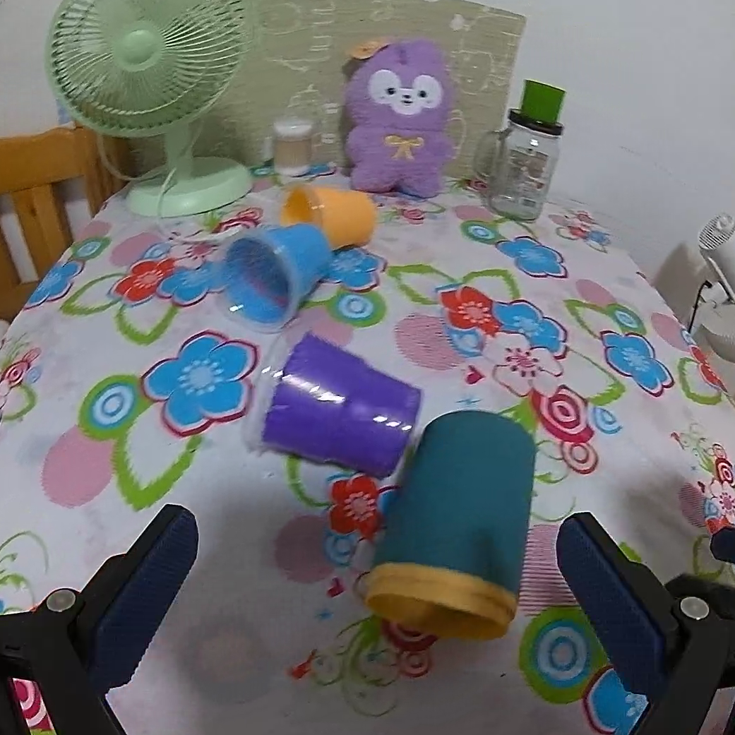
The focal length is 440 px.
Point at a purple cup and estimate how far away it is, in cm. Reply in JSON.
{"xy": [336, 409], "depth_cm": 21.2}
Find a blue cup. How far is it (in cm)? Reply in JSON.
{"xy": [265, 298], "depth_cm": 33.6}
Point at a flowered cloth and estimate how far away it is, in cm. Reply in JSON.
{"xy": [270, 693], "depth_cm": 16.0}
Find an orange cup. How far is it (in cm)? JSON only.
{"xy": [344, 215], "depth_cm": 37.1}
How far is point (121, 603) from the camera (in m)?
0.068
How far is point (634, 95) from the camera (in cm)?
50.1
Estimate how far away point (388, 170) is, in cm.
50.1
